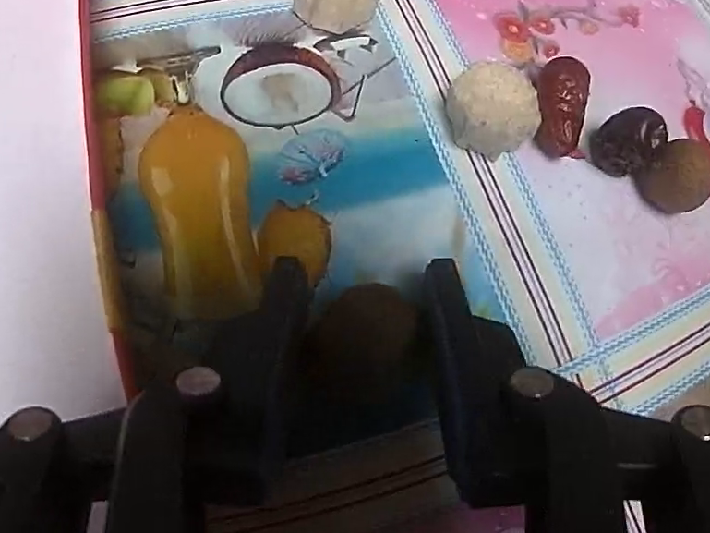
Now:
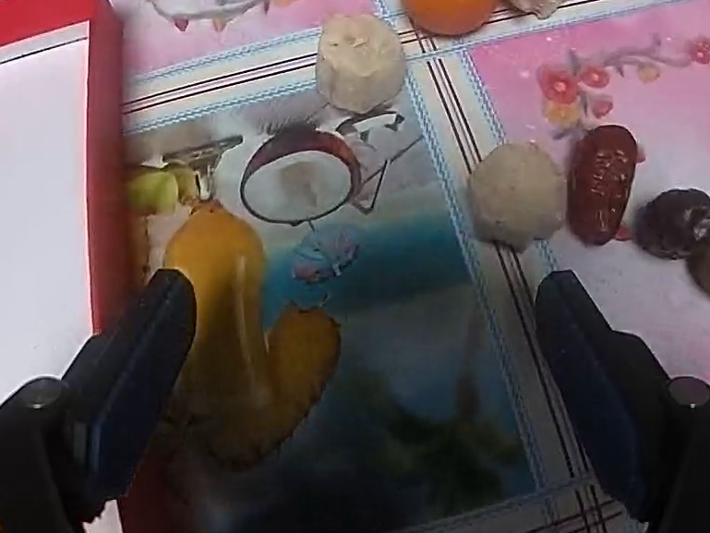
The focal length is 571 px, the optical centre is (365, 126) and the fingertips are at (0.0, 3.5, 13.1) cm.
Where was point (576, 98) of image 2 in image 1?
[528, 40]
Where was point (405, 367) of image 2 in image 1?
[395, 264]
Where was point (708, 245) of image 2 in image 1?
[655, 160]
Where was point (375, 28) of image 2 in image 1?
out of view
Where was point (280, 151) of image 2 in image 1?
[260, 61]
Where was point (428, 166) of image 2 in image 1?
[402, 83]
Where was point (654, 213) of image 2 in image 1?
[609, 132]
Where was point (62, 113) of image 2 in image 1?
[47, 11]
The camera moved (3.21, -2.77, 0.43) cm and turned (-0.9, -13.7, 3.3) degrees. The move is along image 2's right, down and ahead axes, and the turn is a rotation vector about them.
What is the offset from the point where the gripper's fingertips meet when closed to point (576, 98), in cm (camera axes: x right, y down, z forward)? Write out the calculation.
Same point in image 1: (528, 40)
Lens distortion: small
Corrected for the turn = (528, 40) rotated by (0.9, 13.7, -3.3) degrees = (684, 7)
Shift in x = 684 − 576 = 108 px
Pixels from centre = 684 − 365 = 319 px
Depth = (focal length × move right − pixels from centre × move ahead) / shift = (571 × 3.21 − 319 × 0.43) / 108 = (1832.91 − 137.17) / 108 = 1695.74 / 108 = 15.7 cm
Right of the camera ≈ 6.1 cm
Down from the camera ≈ -0.8 cm
Offset = (right, down, depth) − fingertips = (6.1, -0.8, 15.7) − (0.0, 3.5, 13.1) = (6.1, -4.3, 2.6) cm
Would the fingertips close on that exact spot? no
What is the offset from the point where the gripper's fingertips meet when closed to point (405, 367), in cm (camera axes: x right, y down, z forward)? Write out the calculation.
Same point in image 1: (395, 264)
Lens distortion: significant, but it mostly cancels in the depth
Corrected for the turn = (395, 264) rotated by (0.9, 13.7, -3.3) degrees = (544, 254)
Shift in x = 544 − 405 = 139 px
Pixels from centre = 544 − 365 = 179 px
Depth = (focal length × move right − pixels from centre × move ahead) / shift = (571 × 3.21 − 179 × 0.43) / 139 = (1832.91 − 76.97) / 139 = 1755.94 / 139 = 12.6 cm
Right of the camera ≈ 0.9 cm
Down from the camera ≈ 5.7 cm
Offset = (right, down, depth) − fingertips = (0.9, 5.7, 12.6) − (0.0, 3.5, 13.1) = (0.9, 2.2, -0.5) cm
Would the fingertips close on that exact spot? no
